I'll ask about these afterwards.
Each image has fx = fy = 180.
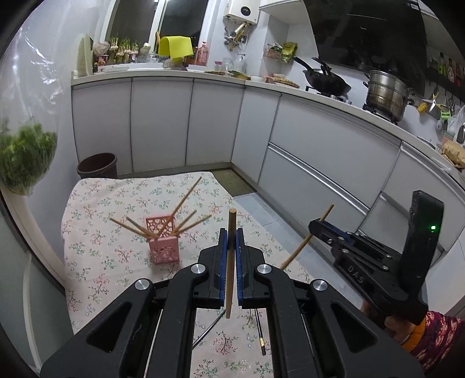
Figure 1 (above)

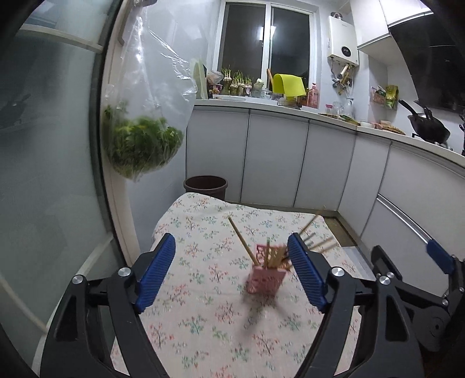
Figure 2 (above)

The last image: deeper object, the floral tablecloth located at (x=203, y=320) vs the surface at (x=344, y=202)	The surface at (x=344, y=202).
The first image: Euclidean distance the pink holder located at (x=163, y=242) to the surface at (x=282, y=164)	85 centimetres.
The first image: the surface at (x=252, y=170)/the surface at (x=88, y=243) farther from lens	The surface at (x=252, y=170).
